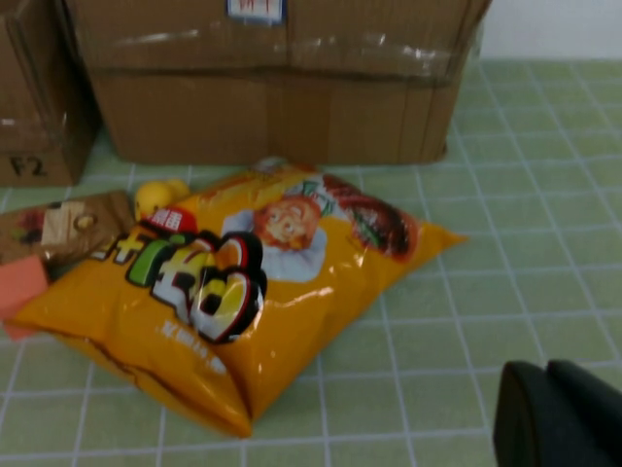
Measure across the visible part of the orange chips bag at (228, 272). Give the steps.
Real span ≈ 12.8 cm
Opposite edges: (168, 207), (310, 360)
Span in pixels = √((310 − 168)² + (360 − 207)²) = 209 px
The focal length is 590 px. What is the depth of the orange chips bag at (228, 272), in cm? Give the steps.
Distance from the camera = focal length × real span / span in pixels = 590 × 12.8 / 209 = 36.1 cm
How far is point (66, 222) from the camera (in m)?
0.433
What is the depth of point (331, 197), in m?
0.386
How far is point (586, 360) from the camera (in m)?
0.390
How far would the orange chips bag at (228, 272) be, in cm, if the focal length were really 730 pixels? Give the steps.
Distance from the camera = focal length × real span / span in pixels = 730 × 12.8 / 209 = 44.7 cm
